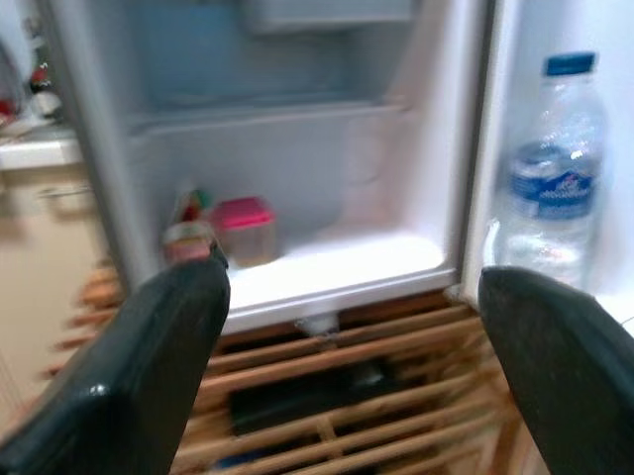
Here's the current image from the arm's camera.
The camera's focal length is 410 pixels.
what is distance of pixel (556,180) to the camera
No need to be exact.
0.30 m.
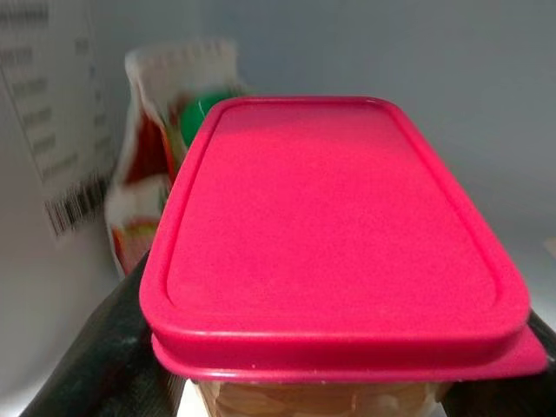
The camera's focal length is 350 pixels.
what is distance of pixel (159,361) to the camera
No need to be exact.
0.06 m.
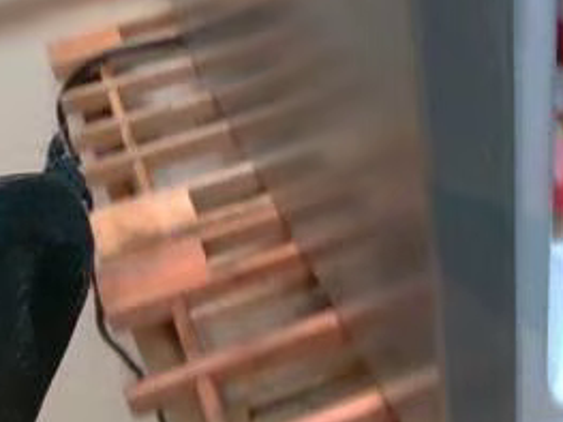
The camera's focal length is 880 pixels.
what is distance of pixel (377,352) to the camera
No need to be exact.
0.30 m.
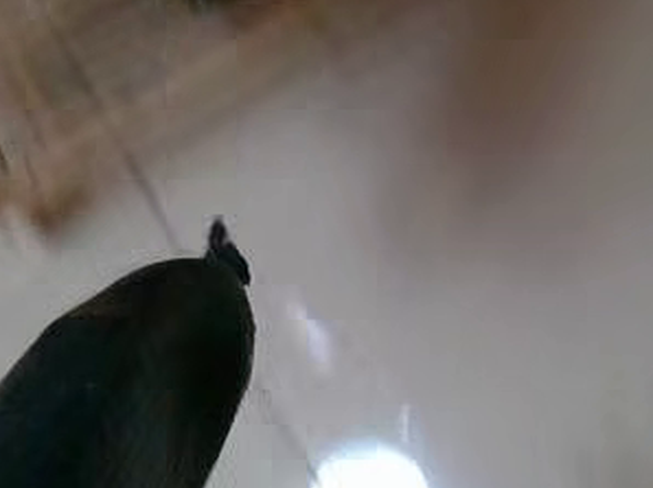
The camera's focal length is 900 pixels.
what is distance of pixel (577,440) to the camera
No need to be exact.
0.68 m.
